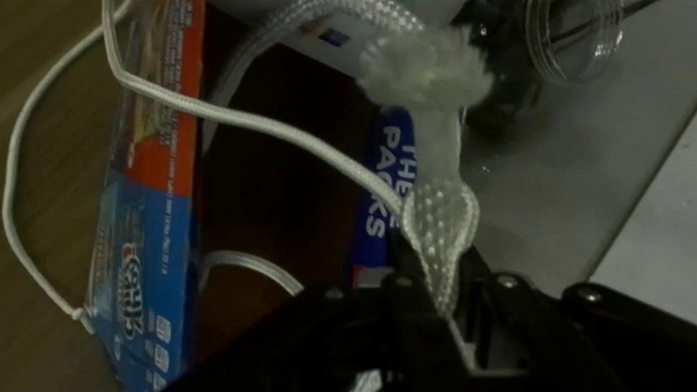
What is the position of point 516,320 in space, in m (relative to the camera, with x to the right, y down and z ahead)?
(0.036, 0.026, 0.105)

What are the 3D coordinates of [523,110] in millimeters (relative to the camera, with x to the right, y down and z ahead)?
(201, -98, 567)

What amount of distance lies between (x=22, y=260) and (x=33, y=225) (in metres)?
0.029

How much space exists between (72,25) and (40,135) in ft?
0.293

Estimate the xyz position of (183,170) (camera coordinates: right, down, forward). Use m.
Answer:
(-0.073, -0.011, 0.216)

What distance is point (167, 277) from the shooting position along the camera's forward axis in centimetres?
22.7

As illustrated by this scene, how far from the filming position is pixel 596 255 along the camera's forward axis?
15.70 inches

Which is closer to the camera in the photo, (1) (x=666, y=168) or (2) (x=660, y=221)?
(2) (x=660, y=221)

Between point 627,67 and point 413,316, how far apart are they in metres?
0.533

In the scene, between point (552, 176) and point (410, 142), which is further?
point (552, 176)

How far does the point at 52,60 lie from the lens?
374 millimetres

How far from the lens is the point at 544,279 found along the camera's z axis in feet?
1.350

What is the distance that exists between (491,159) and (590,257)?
181 millimetres

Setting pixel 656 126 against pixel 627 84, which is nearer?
pixel 656 126

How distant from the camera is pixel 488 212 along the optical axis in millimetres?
503

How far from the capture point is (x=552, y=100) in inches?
22.10

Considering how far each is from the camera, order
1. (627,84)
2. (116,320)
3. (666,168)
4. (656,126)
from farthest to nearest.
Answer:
(627,84) > (656,126) > (666,168) > (116,320)

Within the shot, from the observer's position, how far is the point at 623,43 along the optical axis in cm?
55.6

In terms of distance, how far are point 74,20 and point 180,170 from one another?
0.800 ft

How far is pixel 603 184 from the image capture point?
442 millimetres

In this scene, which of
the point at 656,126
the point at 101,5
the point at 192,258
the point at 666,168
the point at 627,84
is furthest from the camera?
the point at 627,84

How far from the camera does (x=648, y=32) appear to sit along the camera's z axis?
54.3cm

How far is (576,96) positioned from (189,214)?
1.555ft
